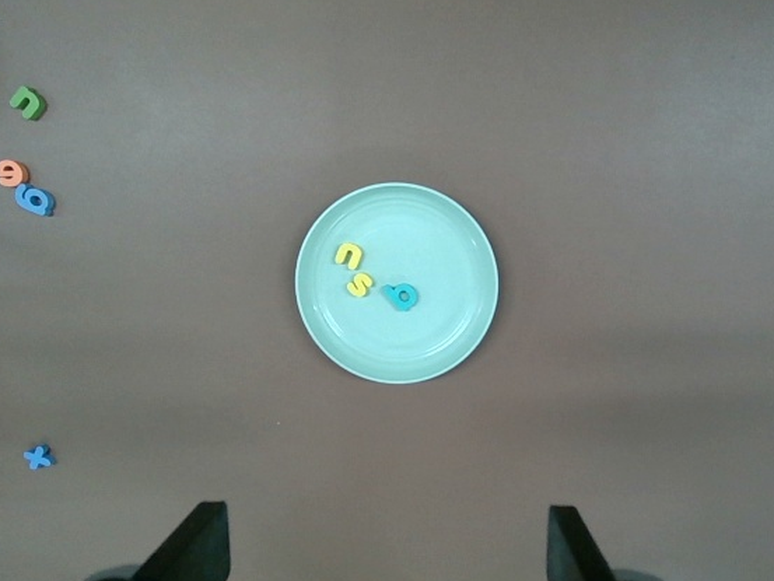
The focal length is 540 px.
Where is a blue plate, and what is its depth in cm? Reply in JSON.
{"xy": [417, 240], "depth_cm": 53.8}
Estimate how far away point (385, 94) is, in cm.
51.8
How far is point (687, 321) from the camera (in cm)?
55.9
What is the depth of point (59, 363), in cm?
57.7
